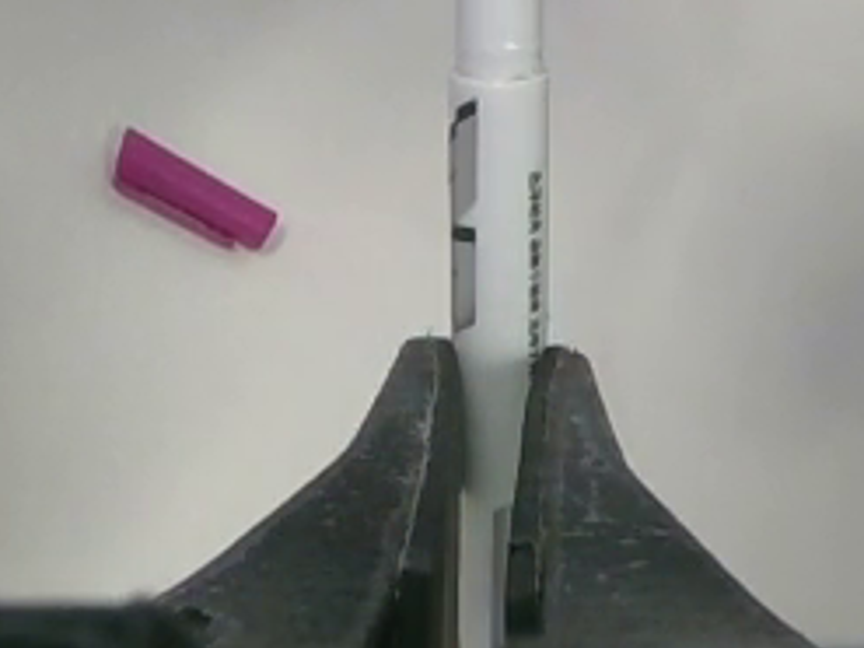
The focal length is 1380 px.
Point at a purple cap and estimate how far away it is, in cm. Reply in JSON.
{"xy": [155, 176], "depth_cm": 32.5}
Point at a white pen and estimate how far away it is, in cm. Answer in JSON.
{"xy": [494, 134], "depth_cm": 13.2}
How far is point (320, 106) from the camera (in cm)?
37.3
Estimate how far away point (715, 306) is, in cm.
41.4
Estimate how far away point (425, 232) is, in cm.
37.0
